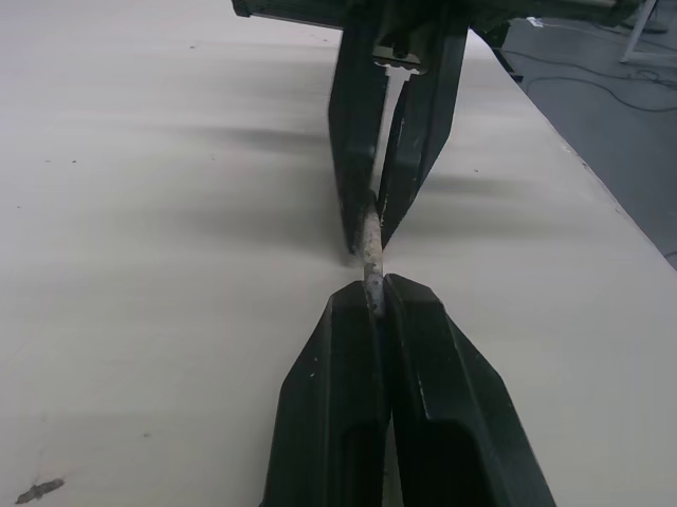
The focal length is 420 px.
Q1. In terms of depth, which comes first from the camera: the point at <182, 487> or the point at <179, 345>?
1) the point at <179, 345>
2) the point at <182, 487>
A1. 2

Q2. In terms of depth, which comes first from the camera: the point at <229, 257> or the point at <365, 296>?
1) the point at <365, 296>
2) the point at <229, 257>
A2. 1

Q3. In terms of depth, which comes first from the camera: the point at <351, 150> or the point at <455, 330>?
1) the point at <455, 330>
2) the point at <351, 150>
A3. 1

